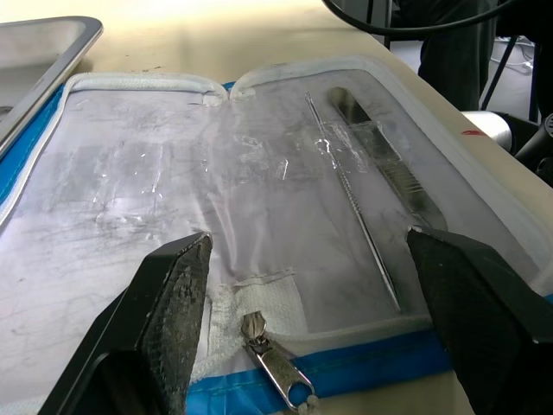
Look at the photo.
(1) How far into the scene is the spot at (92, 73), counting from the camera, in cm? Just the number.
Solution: 18.8
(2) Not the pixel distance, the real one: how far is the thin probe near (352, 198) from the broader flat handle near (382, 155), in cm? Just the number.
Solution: 2.8
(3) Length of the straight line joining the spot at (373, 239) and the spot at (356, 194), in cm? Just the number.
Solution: 2.0
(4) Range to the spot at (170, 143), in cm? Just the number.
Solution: 14.9
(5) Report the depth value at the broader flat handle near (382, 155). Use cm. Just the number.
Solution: 13.5
